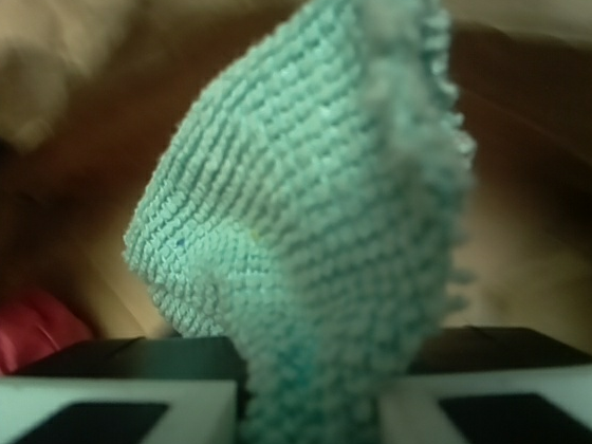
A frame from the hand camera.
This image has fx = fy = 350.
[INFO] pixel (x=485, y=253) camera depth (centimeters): 13.5
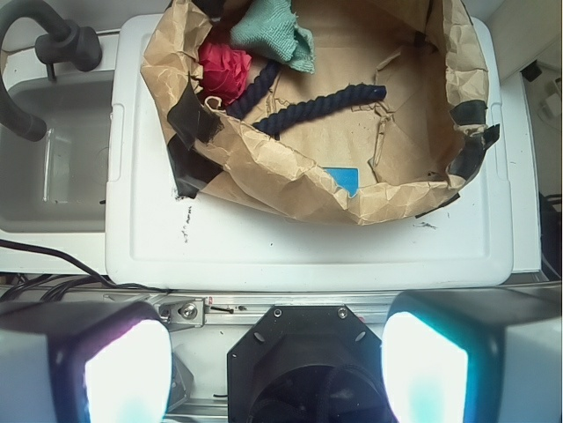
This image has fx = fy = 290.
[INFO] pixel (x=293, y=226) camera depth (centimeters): 29.6
